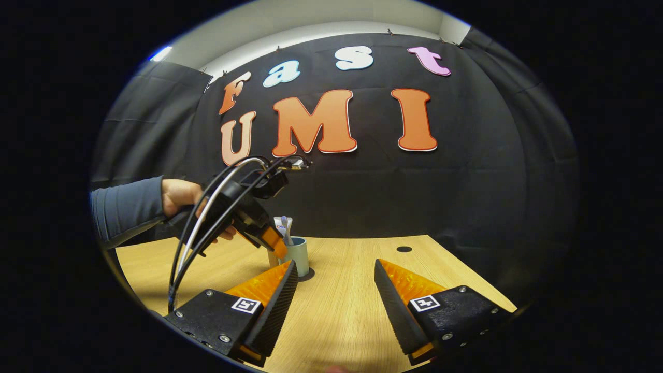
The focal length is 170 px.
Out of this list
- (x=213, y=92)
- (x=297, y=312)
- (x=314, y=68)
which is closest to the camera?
(x=297, y=312)

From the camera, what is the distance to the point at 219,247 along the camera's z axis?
521 mm

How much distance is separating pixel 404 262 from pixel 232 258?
0.55 metres

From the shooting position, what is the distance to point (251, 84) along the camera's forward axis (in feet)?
2.18

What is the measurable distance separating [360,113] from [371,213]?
1.414ft

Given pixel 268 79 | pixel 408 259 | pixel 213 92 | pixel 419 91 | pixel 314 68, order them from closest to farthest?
pixel 408 259 < pixel 419 91 < pixel 314 68 < pixel 268 79 < pixel 213 92

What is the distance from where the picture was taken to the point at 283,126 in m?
0.64

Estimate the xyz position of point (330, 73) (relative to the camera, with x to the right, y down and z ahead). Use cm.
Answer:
(-1.4, -57.5, 55.1)

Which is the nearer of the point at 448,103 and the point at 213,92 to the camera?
the point at 448,103

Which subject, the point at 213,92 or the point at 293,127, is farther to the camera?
the point at 213,92

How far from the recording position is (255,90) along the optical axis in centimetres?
66.0

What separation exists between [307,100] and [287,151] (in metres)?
0.26

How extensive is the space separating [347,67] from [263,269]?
0.91 metres

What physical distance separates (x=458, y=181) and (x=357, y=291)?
21.26 inches

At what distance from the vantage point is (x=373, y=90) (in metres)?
0.52

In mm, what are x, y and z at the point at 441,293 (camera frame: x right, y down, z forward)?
(64, 69, 63)

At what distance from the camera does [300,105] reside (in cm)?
60.3

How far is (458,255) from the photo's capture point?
0.53 m

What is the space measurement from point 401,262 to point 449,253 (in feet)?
0.56

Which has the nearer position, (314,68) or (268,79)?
(314,68)

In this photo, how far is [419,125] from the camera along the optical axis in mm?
492

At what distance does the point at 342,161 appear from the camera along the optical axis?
1.984 ft

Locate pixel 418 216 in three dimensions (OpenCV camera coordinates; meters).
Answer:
(0.328, 0.113, 0.572)
